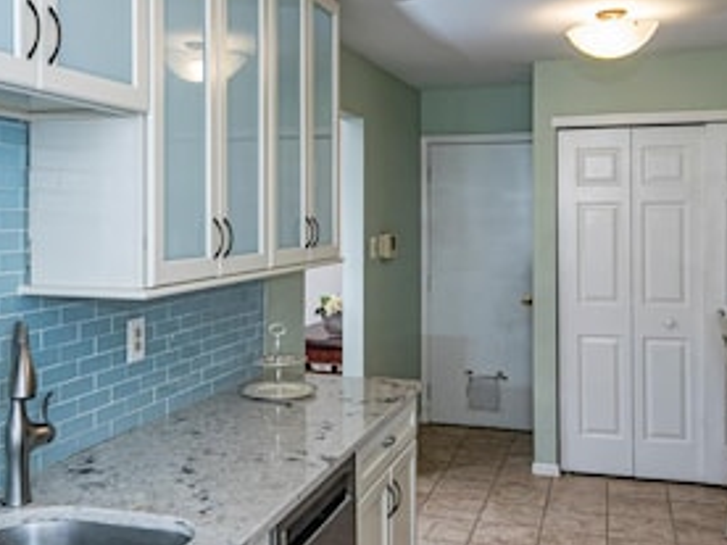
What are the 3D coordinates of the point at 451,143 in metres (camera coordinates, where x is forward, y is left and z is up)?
(5.84, -0.61, 0.89)

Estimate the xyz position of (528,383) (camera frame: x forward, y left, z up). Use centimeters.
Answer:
(587, -115, -78)

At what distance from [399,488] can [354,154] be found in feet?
8.42

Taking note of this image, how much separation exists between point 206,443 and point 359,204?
291 centimetres

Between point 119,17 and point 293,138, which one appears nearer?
point 119,17

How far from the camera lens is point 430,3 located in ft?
11.7

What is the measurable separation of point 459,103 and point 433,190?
618 millimetres

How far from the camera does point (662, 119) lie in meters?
4.63

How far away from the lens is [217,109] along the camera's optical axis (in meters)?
2.16

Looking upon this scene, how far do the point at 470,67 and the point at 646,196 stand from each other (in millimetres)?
1258

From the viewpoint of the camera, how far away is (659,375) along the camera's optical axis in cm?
472

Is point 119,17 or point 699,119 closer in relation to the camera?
point 119,17

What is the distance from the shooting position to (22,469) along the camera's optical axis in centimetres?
169

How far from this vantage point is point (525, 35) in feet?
13.6

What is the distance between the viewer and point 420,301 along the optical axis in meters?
5.95

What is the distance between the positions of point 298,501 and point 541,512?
275 cm

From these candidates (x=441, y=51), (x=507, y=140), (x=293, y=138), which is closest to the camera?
(x=293, y=138)

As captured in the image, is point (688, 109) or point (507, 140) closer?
point (688, 109)

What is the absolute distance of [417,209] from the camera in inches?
232

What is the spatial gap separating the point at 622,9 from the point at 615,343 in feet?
6.32

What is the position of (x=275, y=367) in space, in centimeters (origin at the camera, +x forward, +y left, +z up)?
(286, 31, -33)

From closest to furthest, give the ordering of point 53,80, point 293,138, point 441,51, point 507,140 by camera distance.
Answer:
1. point 53,80
2. point 293,138
3. point 441,51
4. point 507,140

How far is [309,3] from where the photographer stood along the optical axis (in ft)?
9.41
